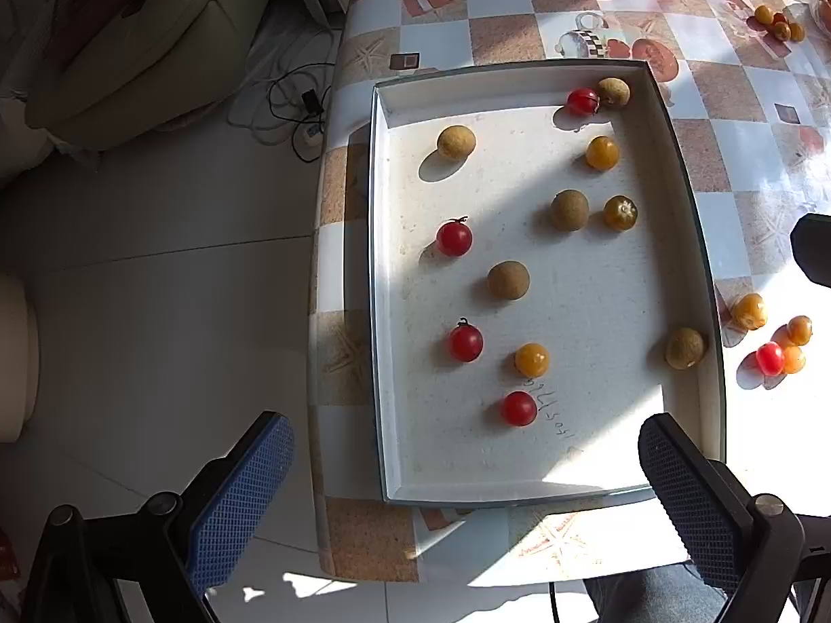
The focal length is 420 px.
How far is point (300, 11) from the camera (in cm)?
111.3
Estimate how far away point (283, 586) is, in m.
0.800
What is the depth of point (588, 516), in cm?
23.7
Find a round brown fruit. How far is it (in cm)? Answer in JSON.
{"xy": [508, 279], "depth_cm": 25.3}
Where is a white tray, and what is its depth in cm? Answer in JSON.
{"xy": [606, 294], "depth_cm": 26.3}
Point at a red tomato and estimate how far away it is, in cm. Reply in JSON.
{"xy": [519, 408], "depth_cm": 24.1}
